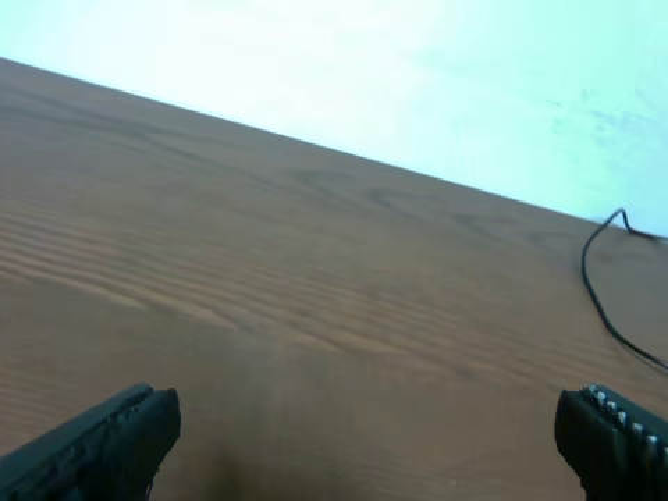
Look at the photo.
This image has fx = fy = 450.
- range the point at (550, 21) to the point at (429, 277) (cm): 34
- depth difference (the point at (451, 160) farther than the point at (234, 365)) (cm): 31
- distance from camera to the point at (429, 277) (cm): 43
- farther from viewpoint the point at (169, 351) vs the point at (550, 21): point at (550, 21)
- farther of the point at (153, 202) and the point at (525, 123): point at (525, 123)
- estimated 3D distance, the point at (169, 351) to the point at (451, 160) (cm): 45
